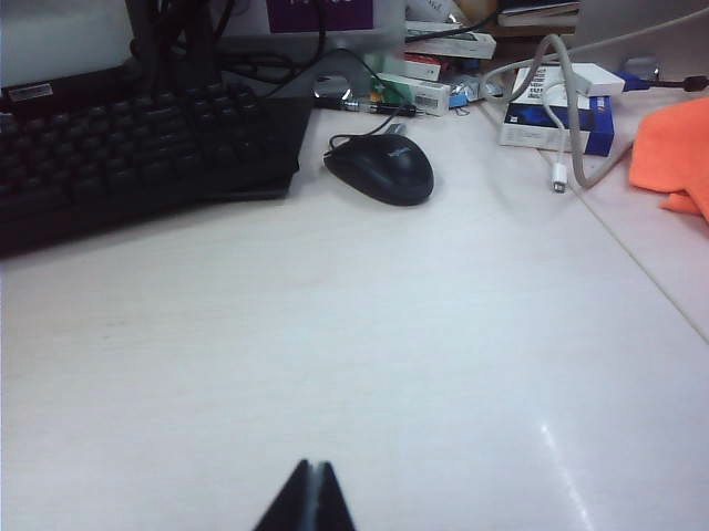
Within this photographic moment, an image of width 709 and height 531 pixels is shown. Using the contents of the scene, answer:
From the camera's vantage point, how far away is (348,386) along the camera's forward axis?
0.261 m

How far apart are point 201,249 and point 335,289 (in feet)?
0.362

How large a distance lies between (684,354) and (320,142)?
1.186 ft

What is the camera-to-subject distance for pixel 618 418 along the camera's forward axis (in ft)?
0.786

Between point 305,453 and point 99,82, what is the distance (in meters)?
0.460

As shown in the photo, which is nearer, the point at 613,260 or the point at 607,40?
the point at 613,260

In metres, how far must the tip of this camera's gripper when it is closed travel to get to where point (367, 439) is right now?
0.148

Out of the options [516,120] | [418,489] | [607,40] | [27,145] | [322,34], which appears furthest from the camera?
[607,40]

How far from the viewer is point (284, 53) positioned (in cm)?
54.4

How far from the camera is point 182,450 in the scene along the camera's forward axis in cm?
23.5

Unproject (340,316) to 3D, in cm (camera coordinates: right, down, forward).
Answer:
(-1.4, 3.0, 30.2)

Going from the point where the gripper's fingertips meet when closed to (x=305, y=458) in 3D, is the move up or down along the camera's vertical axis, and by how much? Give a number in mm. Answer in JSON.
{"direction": "down", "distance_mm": 49}

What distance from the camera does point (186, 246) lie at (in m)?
0.366

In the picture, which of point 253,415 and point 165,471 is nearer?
point 165,471

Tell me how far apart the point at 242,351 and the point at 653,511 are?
208mm

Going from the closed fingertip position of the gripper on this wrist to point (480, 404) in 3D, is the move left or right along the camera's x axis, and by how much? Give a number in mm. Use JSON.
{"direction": "right", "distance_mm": 67}

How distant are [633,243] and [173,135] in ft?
1.167

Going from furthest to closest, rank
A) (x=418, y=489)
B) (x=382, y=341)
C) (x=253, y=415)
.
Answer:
(x=382, y=341), (x=253, y=415), (x=418, y=489)

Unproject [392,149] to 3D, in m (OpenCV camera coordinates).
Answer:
(0.023, -0.093, 0.400)

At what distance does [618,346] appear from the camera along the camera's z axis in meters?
0.275

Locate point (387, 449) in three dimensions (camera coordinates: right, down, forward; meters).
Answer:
(0.011, 0.084, 0.231)

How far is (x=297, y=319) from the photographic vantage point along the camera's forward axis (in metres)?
0.302

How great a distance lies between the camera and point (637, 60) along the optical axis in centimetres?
59.8

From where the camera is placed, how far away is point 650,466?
221 millimetres

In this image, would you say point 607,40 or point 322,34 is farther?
point 607,40

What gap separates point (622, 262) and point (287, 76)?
397 millimetres

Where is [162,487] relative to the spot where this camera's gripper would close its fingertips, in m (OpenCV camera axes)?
(-0.079, 0.059, 0.126)
